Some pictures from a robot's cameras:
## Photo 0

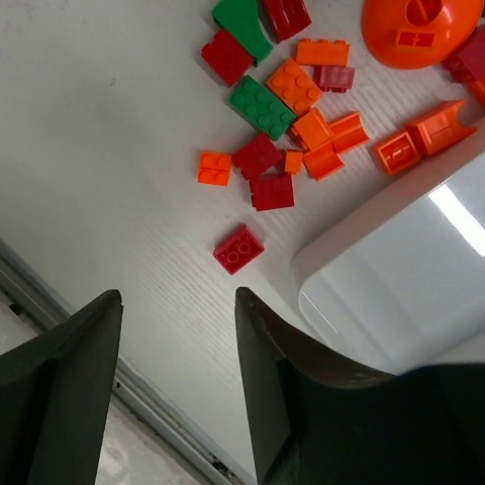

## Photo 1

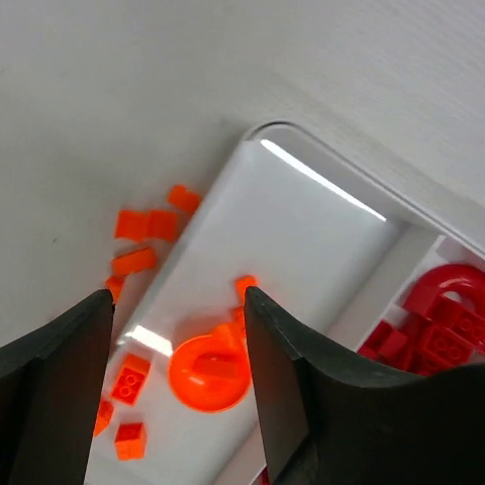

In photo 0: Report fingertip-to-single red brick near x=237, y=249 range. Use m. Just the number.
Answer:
0.077
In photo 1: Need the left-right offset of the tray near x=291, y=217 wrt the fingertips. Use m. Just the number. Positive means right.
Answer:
0.060
